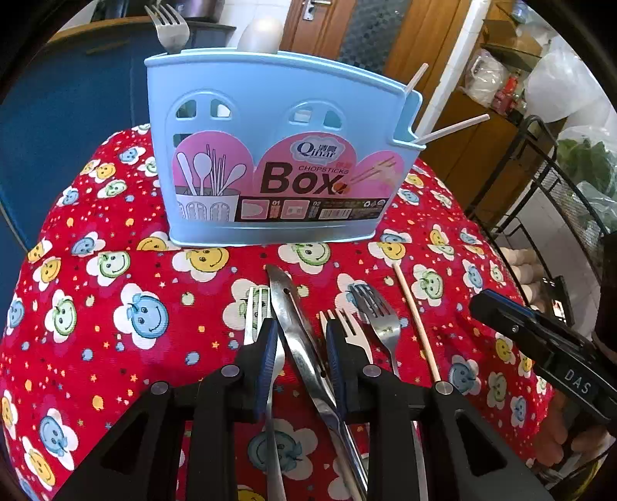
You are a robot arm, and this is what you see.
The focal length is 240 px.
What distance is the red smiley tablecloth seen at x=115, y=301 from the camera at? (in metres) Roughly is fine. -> 0.12 metres
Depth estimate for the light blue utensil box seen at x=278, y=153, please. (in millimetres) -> 123 millimetres
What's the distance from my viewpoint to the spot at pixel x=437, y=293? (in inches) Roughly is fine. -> 7 inches
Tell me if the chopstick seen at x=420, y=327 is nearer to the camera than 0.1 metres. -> No
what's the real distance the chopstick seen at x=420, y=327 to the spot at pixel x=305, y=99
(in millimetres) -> 169 millimetres
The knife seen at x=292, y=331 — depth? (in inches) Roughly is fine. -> 5 inches
